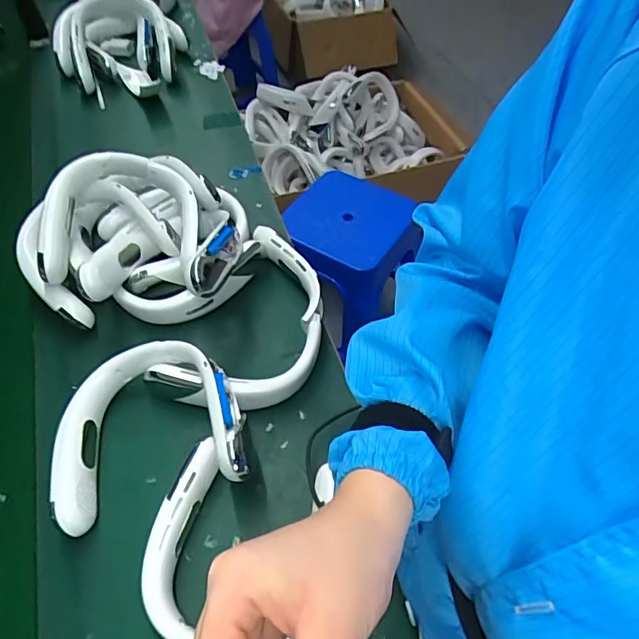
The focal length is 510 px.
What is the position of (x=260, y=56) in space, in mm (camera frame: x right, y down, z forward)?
(-240, -1077, 2167)

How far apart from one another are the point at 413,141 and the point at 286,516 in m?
1.71

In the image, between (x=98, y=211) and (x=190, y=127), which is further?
(x=190, y=127)

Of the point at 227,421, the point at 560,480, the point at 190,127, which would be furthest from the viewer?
the point at 190,127

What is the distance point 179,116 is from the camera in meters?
1.04

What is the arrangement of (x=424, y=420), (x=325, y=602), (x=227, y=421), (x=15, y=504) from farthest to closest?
(x=15, y=504) → (x=227, y=421) → (x=424, y=420) → (x=325, y=602)

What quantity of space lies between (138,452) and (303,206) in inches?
33.40

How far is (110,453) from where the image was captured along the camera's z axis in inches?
24.21

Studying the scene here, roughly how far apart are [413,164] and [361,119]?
0.24m

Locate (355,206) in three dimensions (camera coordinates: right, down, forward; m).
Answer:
(0.093, -0.287, 1.324)

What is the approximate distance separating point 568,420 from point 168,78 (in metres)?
1.09

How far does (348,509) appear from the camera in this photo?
0.24 metres

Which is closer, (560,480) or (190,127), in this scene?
(560,480)

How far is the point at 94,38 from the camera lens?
3.727 ft

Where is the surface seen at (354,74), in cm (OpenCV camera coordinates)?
(11.8, -81.9, 175.6)

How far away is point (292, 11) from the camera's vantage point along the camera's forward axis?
2.23m

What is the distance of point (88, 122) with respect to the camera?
3.477 ft

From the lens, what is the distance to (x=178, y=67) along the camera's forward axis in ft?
3.64

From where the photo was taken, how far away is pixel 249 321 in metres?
0.77

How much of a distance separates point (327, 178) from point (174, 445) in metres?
0.97

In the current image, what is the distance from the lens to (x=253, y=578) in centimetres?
21.0

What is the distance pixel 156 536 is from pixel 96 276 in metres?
0.33

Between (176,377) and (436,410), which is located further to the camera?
(176,377)
